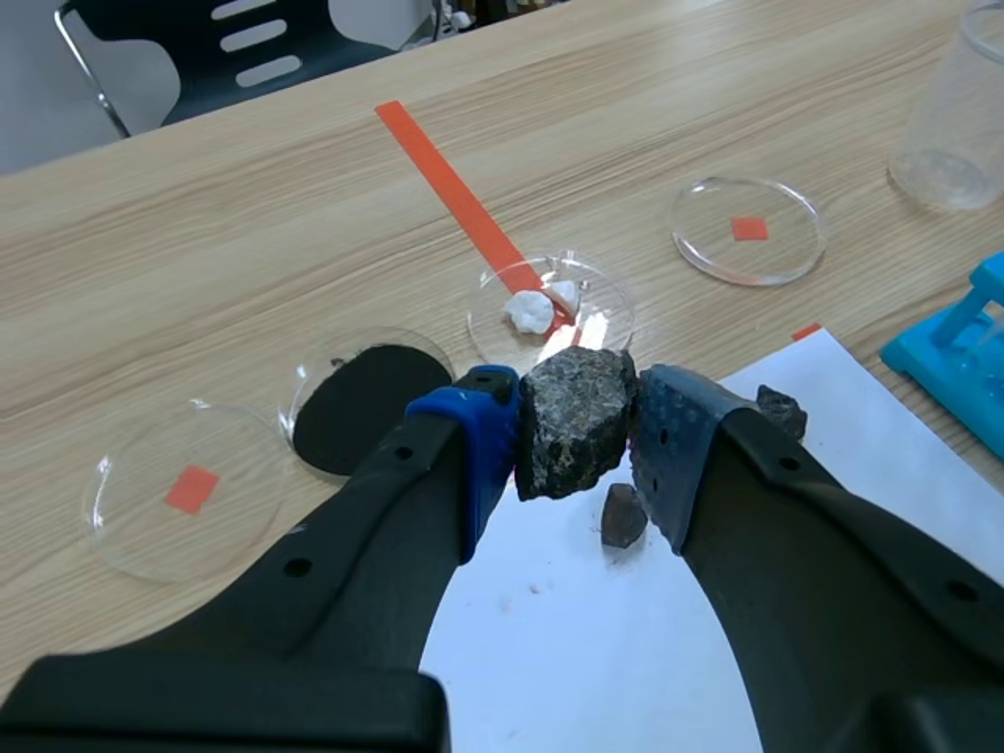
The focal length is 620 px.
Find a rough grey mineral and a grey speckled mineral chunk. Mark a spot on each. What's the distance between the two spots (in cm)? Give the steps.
Rough grey mineral: pixel (782, 408), depth: about 27.8 cm
Grey speckled mineral chunk: pixel (581, 392), depth: about 13.9 cm
Offset in the image plane: about 10.8 cm
Depth offset = 27.8 - 13.9 = 13.9 cm
Total distance = sqrt(offset in the image plane^2 + depth offset^2) = sqrt(10.8^2 + 13.9^2) = 17.6 cm
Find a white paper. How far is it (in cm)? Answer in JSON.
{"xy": [576, 647], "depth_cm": 24.0}
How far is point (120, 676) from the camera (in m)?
0.051
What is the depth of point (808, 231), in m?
0.366
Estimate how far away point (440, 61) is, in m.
0.479
